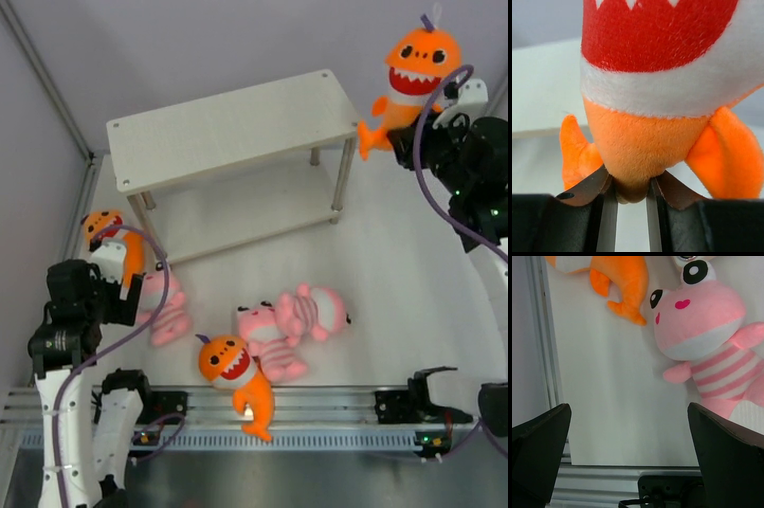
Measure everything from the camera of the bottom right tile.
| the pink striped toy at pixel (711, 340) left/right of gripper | Right |
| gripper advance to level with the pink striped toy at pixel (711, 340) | 105 mm |
